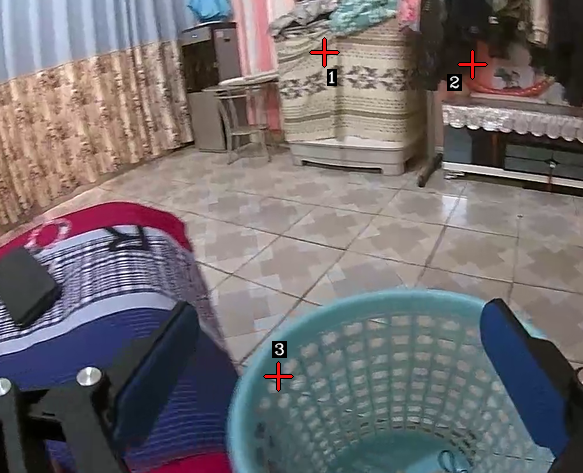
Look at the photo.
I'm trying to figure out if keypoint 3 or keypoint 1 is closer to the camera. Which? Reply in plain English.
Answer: The nearer to the camera, of keypoint 3 and keypoint 1, is keypoint 3.
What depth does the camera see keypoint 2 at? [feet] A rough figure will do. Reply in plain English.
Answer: Looking through the camera, keypoint 2 is about 5 feet away.
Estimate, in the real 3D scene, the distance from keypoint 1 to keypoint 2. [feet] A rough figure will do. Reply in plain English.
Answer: Straight-line distance, keypoint 1 to keypoint 2: 3 feet.
